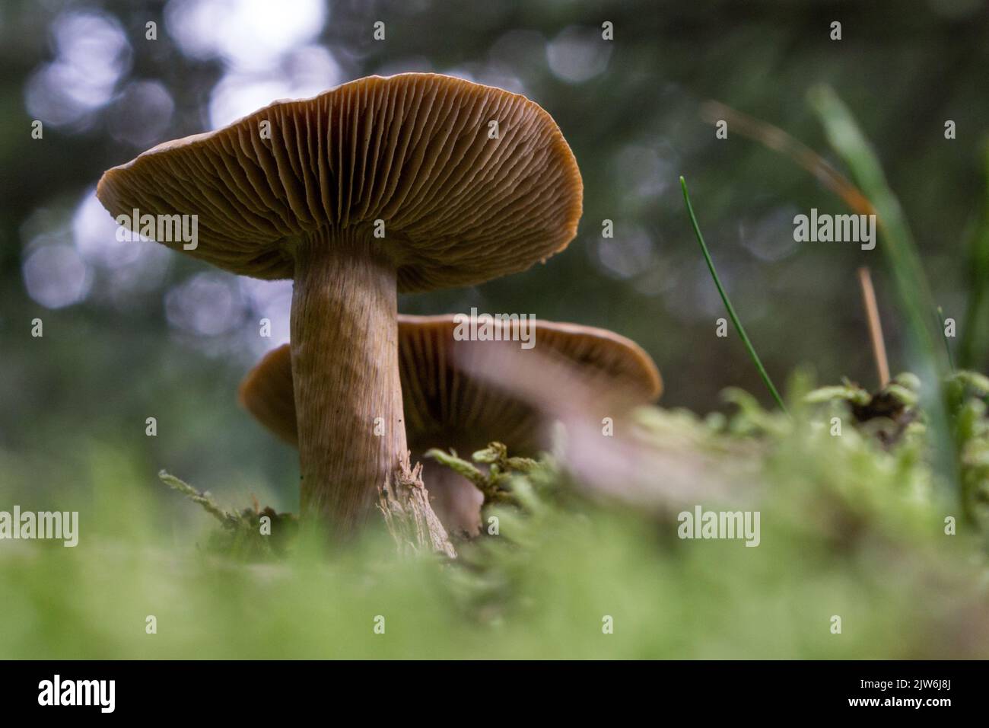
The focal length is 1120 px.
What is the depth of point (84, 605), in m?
0.147
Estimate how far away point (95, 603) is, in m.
0.146
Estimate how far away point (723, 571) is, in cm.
15.0
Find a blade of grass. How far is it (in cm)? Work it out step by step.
Pixel: (898, 267)
Endpoints: (833, 89), (958, 481)
Apparent size = sqrt((958 - 833)^2 + (481 - 89)^2) = 411 px
Actual size ≈ 6.0 cm
Depth = focal length * actual size / apparent size = 1120 * 6.0 / 411 = 16.4 cm
